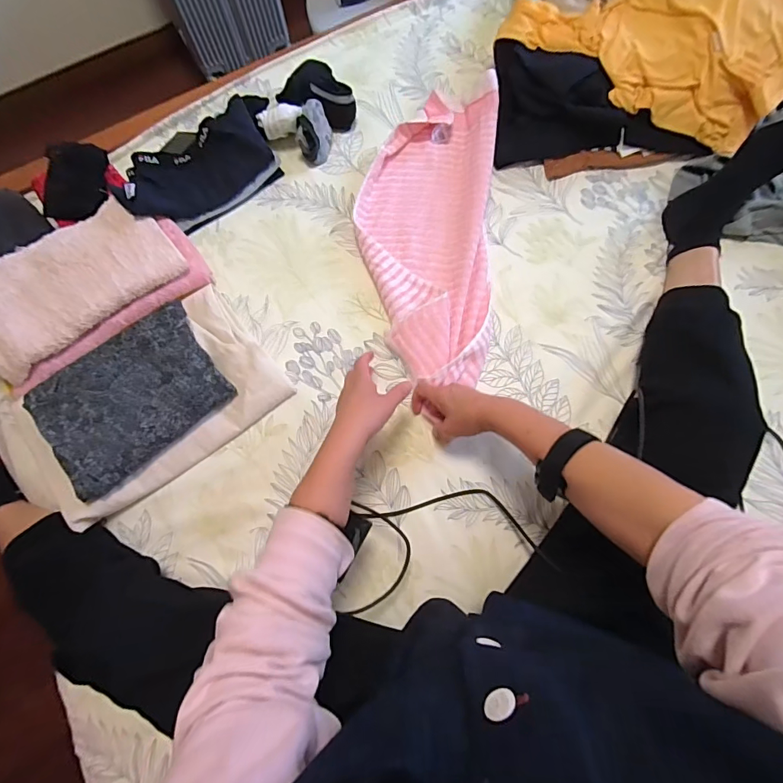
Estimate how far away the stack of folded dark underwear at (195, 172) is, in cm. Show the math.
Opposite edges: (128, 211), (263, 135)
Physical size: about 26.1 cm
Apparent size = sqrt((263 - 128)^2 + (211 - 135)^2) = 155 px
Focal length: about 430 px
Distance from the camera = focal length * physical size / apparent size = 430 * 26.1 / 155 = 72.4 cm
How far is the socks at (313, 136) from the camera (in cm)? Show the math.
Opposite edges: (302, 105), (324, 163)
Physical size: about 10.7 cm
Apparent size = sqrt((324 - 302)^2 + (163 - 105)^2) = 62 px
Distance from the camera = focal length * physical size / apparent size = 430 * 10.7 / 62 = 74.2 cm
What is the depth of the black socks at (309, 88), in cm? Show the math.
Opposite edges: (287, 79), (356, 115)
Physical size: about 14.1 cm
Apparent size = sqrt((356 - 287)^2 + (115 - 79)^2) = 78 px
Distance from the camera = focal length * physical size / apparent size = 430 * 14.1 / 78 = 77.7 cm
